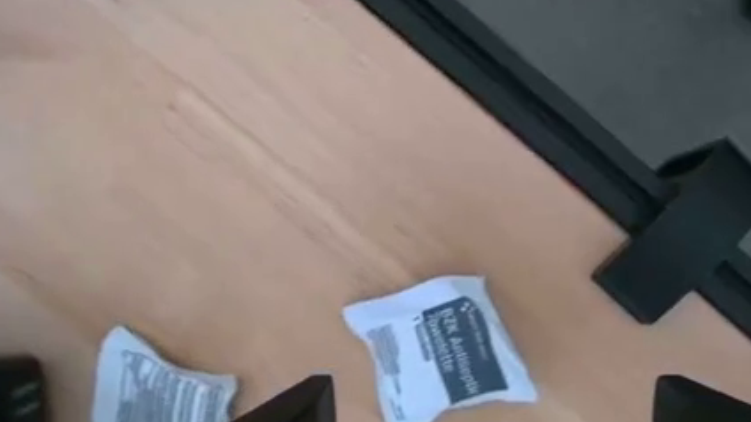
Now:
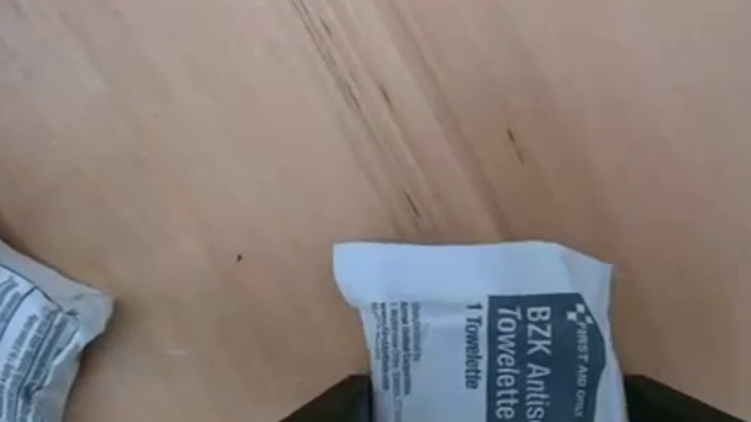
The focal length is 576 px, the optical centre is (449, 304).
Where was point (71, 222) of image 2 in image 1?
[205, 345]
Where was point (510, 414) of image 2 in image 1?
[451, 368]
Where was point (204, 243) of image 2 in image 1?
[271, 333]
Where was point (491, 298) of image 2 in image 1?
[423, 312]
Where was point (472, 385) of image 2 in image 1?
[427, 359]
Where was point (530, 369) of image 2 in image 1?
[452, 341]
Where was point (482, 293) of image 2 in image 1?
[418, 311]
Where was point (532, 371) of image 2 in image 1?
[453, 342]
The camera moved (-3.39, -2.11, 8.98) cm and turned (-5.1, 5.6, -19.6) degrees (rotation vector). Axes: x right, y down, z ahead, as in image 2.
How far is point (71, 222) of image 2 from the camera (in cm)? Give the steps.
Match in image 1: (205, 345)
Lens distortion: small
Without the rotation = (205, 345) rotated by (5.1, -5.6, 19.6) degrees = (145, 197)
Parallax in x = 145 - 71 = 74 px
Pixels from centre = 145 - 449 = -304 px
Depth = (focal length × move right - pixels from centre × move ahead) / parallax = (576 × (-3.39) - (-304) × 8.98) / 74 = (-1952.64 - (-2729.92)) / 74 = 777.28 / 74 = 10.5 cm
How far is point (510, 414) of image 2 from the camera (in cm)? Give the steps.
Match in image 1: (451, 368)
Lens distortion: small
Without the rotation = (451, 368) rotated by (5.1, -5.6, 19.6) degrees = (383, 305)
Parallax in x = 383 - 510 = -127 px
Pixels from centre = 383 - 449 = -66 px
Depth = (focal length × move right - pixels from centre × move ahead) / parallax = (576 × (-3.39) - (-66) × 8.98) / (-127) = (-1952.64 - (-592.68)) / (-127) = -1359.96 / (-127) = 10.7 cm
